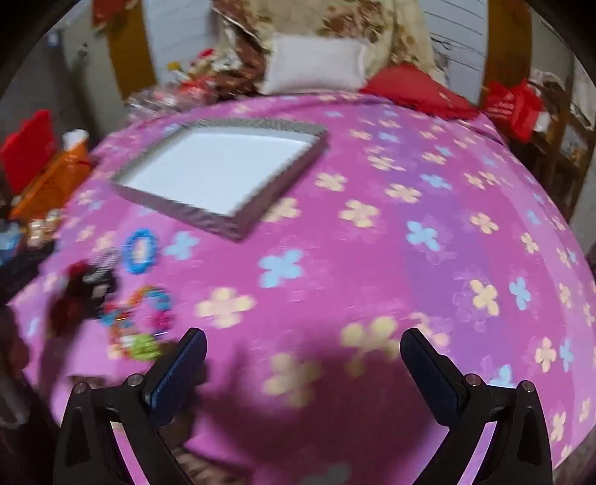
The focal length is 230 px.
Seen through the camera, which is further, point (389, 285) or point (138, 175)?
point (138, 175)

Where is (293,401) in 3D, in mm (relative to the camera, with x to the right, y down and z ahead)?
(-4, 90, 134)

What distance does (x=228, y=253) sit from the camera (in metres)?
0.21

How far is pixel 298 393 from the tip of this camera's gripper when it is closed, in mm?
50

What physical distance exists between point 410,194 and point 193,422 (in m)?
0.32

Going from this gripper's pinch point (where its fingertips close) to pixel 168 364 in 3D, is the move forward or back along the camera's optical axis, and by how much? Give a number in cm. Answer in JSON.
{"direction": "back", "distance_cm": 5.8}

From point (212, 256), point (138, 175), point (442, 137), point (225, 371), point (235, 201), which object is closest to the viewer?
point (225, 371)

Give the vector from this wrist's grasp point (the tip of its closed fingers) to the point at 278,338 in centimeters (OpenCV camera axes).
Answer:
(-1.6, 1.7, 3.2)

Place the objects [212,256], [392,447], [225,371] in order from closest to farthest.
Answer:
[392,447], [225,371], [212,256]

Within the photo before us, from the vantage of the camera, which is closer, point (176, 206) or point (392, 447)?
point (392, 447)

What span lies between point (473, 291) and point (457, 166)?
0.847 ft

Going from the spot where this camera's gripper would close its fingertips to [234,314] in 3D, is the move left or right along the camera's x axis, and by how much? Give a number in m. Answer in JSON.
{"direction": "left", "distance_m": 0.053}

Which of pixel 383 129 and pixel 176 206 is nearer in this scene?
pixel 176 206

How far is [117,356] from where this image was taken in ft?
0.49

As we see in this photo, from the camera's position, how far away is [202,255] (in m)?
0.21

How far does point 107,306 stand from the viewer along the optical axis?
176 mm

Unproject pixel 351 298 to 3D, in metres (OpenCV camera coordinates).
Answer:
(0.041, 0.026, 0.176)

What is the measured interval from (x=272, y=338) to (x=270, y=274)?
57 mm

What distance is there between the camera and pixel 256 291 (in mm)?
185

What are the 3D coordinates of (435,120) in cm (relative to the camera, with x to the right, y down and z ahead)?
(35.8, -38.2, 44.2)

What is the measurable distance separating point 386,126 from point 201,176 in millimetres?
374

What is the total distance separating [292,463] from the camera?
4.21 inches

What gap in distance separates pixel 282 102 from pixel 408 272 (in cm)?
54.6

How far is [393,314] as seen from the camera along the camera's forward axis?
0.542 ft

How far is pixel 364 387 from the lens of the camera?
0.445 feet

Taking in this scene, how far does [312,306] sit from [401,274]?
0.08 metres

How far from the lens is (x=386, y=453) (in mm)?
105
